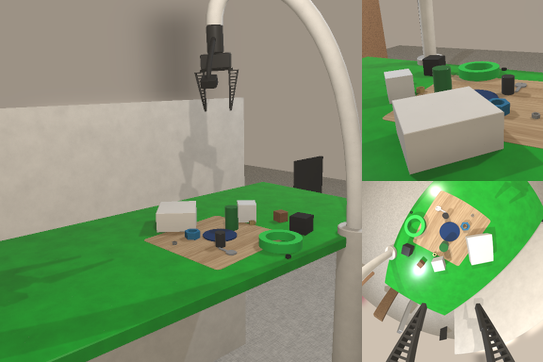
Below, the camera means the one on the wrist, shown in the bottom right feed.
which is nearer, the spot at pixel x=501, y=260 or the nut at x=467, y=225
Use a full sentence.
Weighing the spot at pixel x=501, y=260 against the nut at x=467, y=225 for camera distance, the nearer is the nut at x=467, y=225.

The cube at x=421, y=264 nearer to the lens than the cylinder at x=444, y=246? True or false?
false

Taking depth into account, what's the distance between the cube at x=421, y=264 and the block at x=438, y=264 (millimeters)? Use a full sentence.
As the crow flies, the cube at x=421, y=264 to the block at x=438, y=264 is 106 millimeters.

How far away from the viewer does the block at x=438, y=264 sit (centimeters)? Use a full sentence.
The depth of the block at x=438, y=264 is 39.3 centimeters.

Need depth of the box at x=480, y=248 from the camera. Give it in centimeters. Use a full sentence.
Relative to the camera, the box at x=480, y=248 sits at a depth of 35.0 centimeters.

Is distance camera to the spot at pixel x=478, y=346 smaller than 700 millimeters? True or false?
true

